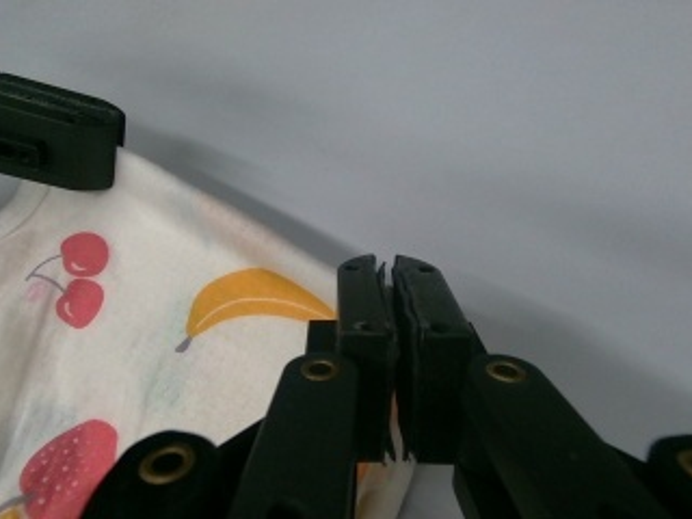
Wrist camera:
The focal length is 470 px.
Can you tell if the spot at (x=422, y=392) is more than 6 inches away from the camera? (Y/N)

N

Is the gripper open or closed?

The gripper is closed or very nearly closed.

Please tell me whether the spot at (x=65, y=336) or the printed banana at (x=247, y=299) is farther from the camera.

The spot at (x=65, y=336)

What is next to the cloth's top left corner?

A dark clip-like object is at the upper left edge of the cloth.

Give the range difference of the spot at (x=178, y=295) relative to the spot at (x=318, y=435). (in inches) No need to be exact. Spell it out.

Four inches

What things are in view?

Black gripper, fruit-print cloth, dark clip-like object, plain grey surface

